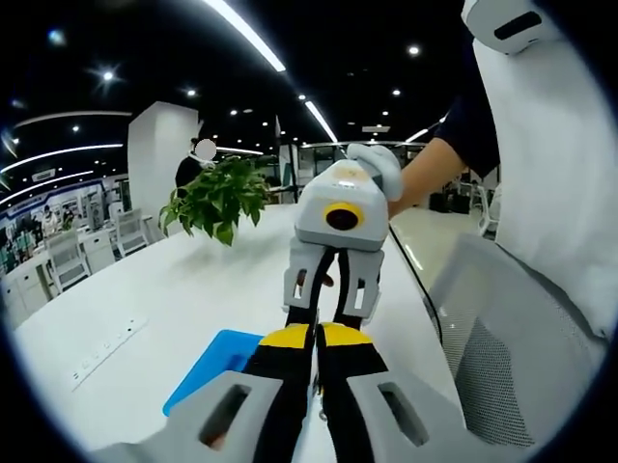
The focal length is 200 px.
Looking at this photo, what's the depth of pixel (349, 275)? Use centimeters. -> 16.5 centimeters
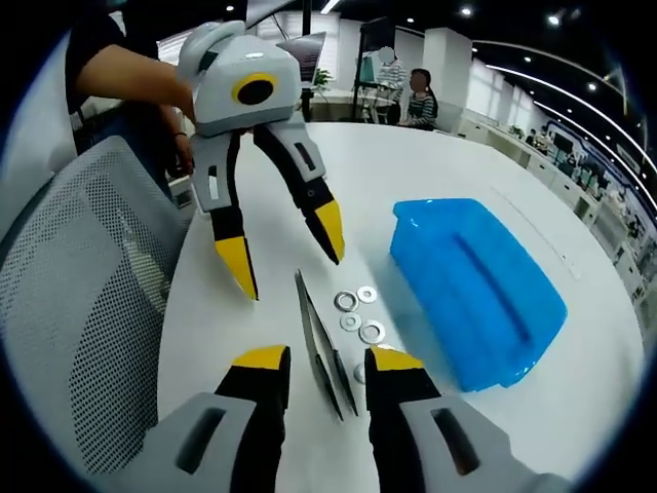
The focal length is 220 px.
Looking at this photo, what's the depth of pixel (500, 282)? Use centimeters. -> 17.4 centimeters
